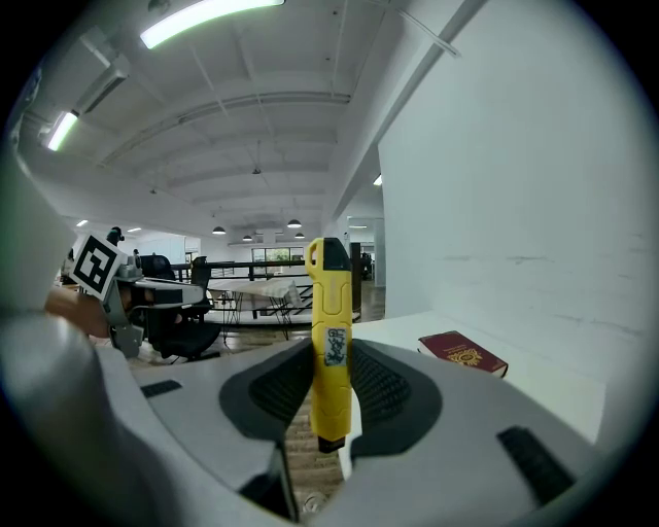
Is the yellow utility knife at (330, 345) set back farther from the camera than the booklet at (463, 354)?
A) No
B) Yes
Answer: A
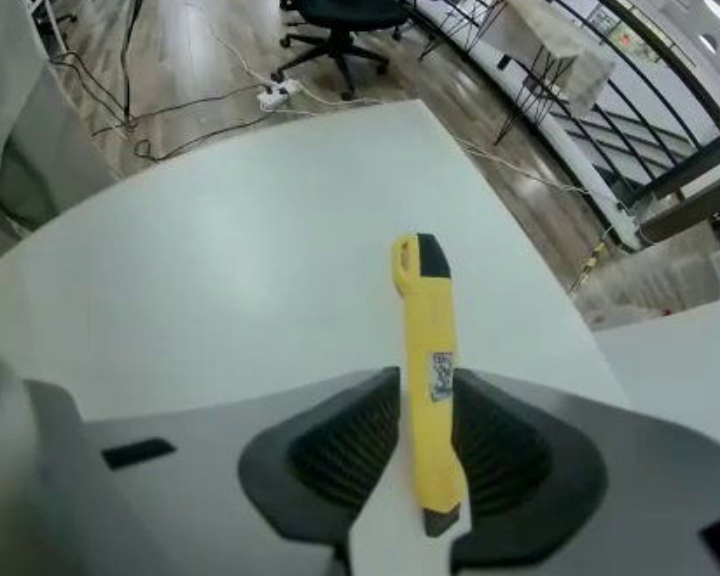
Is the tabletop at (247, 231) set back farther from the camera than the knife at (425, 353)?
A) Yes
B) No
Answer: A
